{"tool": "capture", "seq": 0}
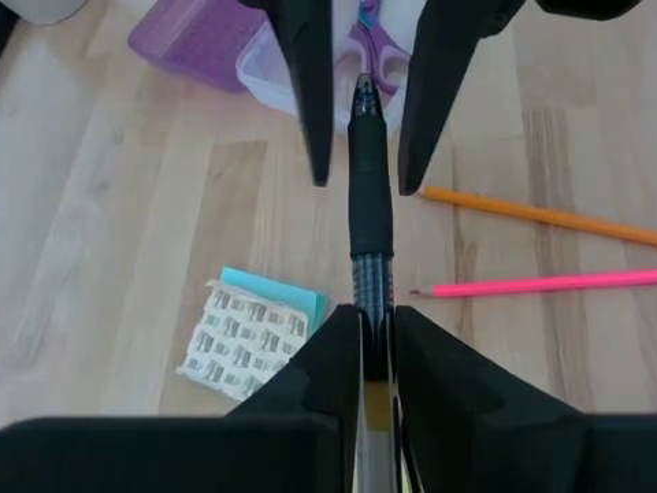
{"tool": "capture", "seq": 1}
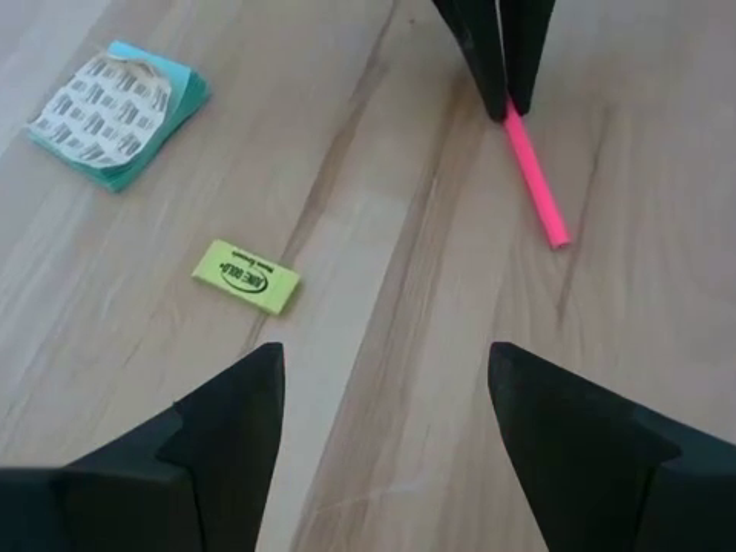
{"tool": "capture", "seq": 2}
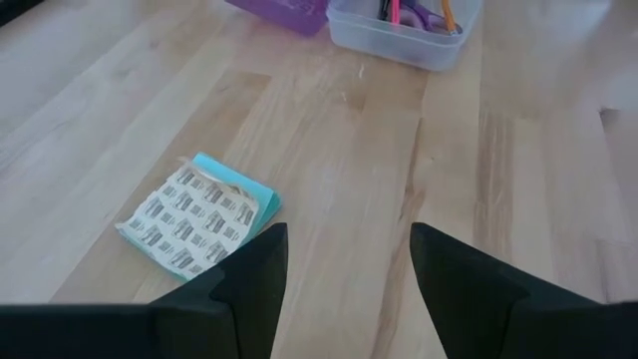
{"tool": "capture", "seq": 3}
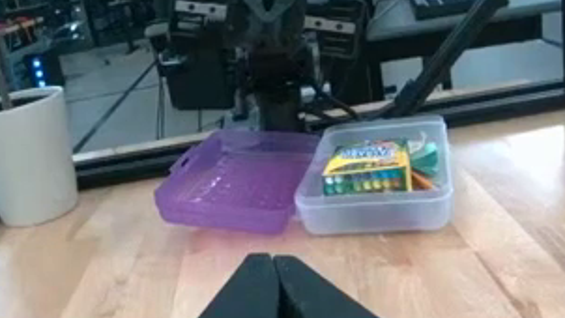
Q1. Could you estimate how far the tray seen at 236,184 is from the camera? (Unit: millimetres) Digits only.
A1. 650

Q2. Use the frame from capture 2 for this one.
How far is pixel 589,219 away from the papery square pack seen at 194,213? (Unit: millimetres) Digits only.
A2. 257

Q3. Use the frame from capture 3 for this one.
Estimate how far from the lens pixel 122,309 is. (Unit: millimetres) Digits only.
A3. 475

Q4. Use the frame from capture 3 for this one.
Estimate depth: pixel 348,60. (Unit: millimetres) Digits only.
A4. 650

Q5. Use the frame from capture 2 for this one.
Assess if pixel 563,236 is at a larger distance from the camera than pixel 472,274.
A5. Yes.

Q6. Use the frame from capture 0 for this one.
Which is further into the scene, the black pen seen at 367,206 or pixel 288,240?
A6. pixel 288,240

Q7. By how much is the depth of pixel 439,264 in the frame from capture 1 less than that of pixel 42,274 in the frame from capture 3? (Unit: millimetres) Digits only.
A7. 343

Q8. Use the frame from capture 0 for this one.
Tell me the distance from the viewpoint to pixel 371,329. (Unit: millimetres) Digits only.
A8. 99

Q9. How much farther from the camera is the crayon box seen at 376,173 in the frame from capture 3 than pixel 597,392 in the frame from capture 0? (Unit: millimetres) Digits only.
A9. 312

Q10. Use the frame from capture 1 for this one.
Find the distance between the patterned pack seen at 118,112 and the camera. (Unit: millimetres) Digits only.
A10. 259

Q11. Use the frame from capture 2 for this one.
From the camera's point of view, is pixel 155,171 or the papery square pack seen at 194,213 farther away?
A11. pixel 155,171

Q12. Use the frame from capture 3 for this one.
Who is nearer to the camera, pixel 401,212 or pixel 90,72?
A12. pixel 401,212

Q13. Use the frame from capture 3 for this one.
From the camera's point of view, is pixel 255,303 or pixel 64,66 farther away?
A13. pixel 64,66

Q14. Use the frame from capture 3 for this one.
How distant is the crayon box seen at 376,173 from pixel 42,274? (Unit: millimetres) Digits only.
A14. 326

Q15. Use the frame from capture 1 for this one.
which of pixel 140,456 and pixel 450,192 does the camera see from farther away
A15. pixel 450,192

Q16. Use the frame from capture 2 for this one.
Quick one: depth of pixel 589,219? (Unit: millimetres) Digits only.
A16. 208

